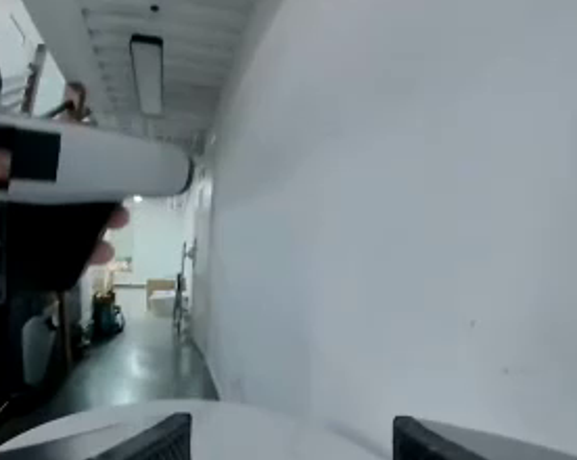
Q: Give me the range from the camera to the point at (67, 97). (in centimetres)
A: 213.4 centimetres
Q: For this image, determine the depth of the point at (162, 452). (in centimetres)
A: 6.7 centimetres
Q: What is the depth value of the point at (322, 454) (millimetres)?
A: 401 millimetres
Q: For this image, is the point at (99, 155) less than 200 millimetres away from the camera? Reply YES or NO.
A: YES
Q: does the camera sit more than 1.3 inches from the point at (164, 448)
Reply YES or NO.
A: YES
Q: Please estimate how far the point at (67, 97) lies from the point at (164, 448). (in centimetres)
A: 288.5 centimetres
